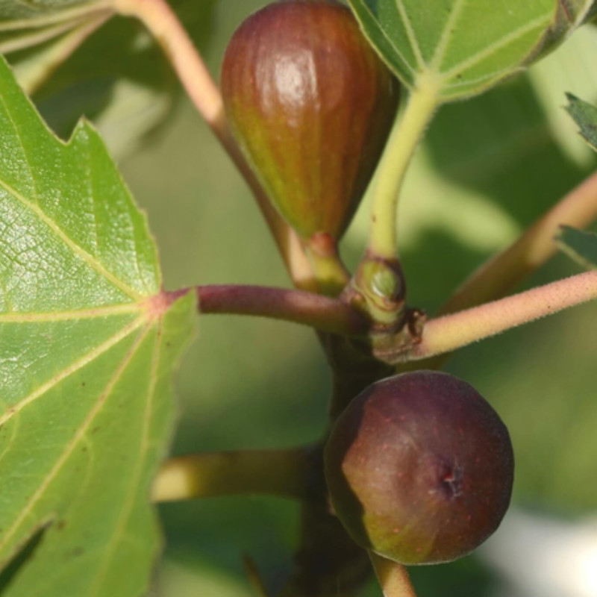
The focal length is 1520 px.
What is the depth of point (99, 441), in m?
0.303
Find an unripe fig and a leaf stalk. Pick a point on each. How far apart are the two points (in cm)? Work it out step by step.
Unripe fig: at (420, 468), depth ≈ 30.4 cm
Leaf stalk: at (398, 164), depth ≈ 34.6 cm
Offset across the image ≈ 6.4 cm
Depth offset = 34.6 - 30.4 = 4.2 cm
Straight-line distance = √(offset across the image² + depth offset²) = √(6.4² + 4.2²) = 7.7 cm
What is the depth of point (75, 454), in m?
0.305
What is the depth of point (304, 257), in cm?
36.5
